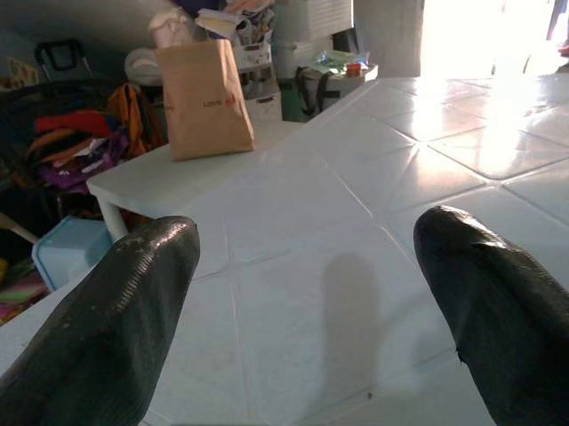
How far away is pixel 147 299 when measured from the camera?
0.228ft

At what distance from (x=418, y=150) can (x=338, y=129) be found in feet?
0.407

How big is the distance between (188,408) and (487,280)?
0.440 feet

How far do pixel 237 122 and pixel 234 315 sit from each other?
3.228 ft

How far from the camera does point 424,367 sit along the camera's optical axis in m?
0.154

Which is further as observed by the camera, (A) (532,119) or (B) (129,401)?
(A) (532,119)

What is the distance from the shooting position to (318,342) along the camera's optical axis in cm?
17.4

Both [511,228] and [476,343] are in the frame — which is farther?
[511,228]

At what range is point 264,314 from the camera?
0.194 m

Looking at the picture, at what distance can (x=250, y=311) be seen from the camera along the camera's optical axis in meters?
0.197

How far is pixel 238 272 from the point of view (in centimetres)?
22.7

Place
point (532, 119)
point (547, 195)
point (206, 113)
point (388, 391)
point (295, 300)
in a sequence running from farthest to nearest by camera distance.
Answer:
1. point (206, 113)
2. point (532, 119)
3. point (547, 195)
4. point (295, 300)
5. point (388, 391)

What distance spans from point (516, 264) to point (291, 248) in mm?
181

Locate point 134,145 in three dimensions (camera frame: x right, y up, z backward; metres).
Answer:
(-0.564, 0.257, -1.343)

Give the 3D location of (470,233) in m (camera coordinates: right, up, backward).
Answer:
(0.040, -0.004, -0.079)

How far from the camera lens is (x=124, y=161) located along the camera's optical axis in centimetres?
131.0

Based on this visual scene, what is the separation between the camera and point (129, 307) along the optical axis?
0.063 m

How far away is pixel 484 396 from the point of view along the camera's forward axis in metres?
0.074

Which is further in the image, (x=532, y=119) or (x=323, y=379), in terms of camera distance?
(x=532, y=119)

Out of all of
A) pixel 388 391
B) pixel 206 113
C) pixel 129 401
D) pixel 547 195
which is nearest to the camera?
pixel 129 401

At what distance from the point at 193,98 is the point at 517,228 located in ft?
3.260

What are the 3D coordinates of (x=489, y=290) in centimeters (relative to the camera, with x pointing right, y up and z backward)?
(3.9, -1.5, -7.0)

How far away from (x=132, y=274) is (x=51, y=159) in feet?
4.694
